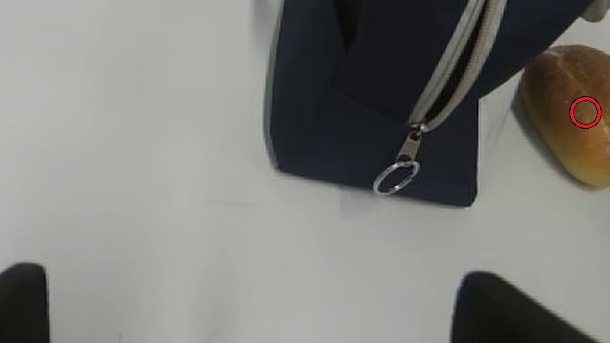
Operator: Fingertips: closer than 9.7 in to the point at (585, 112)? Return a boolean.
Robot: False
